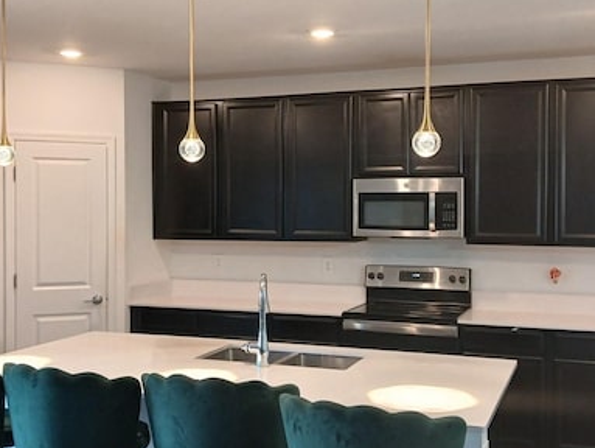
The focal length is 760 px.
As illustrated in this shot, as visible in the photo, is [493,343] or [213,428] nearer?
[213,428]

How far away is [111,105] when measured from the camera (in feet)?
16.9

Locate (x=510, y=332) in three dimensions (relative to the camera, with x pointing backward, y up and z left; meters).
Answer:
(-4.42, -0.63, -1.24)

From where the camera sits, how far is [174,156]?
17.9ft

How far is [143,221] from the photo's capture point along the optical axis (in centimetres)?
544

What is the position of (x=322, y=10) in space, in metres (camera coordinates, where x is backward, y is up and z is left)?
(-3.71, 1.05, -0.12)

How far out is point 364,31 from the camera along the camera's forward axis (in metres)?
4.18

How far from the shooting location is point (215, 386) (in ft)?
7.75

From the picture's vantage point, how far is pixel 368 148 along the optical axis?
196 inches

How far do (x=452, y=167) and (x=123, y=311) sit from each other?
2418 mm

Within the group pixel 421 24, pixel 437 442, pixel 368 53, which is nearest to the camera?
pixel 437 442

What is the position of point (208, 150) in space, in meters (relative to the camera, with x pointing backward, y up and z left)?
(-5.35, 0.52, 0.63)

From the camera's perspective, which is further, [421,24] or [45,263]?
[45,263]

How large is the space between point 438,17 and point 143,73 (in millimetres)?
2363

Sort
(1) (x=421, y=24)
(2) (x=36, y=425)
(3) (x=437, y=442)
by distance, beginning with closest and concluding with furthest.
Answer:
(3) (x=437, y=442), (2) (x=36, y=425), (1) (x=421, y=24)

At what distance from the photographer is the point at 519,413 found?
174 inches

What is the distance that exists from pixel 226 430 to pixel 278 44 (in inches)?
107

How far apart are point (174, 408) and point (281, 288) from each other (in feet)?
10.3

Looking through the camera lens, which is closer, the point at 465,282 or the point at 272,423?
the point at 272,423

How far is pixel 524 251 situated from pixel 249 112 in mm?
2068

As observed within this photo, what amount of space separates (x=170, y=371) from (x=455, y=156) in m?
2.56

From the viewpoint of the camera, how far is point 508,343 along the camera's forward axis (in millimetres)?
4429

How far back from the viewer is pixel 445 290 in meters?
5.06
